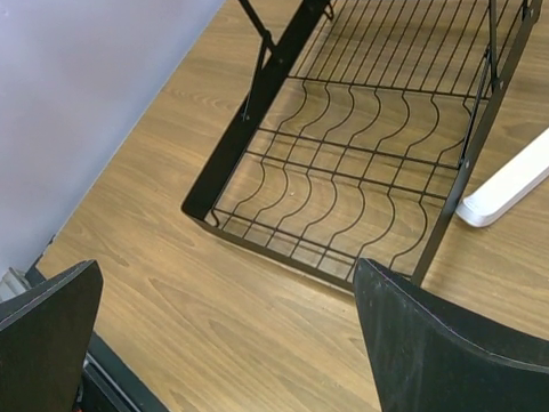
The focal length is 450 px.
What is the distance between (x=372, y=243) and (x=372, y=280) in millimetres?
361

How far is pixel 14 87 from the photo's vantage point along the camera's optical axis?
649mm

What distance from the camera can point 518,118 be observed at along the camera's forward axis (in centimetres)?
50.0

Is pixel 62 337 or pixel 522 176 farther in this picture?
pixel 522 176

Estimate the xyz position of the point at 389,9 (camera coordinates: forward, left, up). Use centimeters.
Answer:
(63.8, -16.0, 27.4)

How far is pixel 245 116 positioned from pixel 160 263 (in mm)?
233

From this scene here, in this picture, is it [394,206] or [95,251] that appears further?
[95,251]

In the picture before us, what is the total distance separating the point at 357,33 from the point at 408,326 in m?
0.610

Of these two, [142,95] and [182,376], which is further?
[142,95]

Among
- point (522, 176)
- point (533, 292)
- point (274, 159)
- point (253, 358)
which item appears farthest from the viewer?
point (274, 159)

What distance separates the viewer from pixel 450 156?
490 mm

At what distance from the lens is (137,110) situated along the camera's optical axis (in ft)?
2.696

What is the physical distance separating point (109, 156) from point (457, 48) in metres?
0.596

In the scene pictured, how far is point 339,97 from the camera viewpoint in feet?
1.937

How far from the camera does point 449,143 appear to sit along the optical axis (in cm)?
49.9

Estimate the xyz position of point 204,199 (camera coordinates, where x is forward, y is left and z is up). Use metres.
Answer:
(0.574, 0.090, 0.009)

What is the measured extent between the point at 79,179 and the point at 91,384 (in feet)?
1.220

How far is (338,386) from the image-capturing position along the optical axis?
0.450 metres

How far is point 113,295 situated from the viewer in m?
0.629

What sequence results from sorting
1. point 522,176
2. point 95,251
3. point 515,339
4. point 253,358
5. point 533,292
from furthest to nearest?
point 95,251, point 253,358, point 522,176, point 533,292, point 515,339

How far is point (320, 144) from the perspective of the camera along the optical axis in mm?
569

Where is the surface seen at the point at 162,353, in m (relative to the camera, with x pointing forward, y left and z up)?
(0.553, 0.141, -0.185)

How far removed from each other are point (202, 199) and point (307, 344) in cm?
22.0
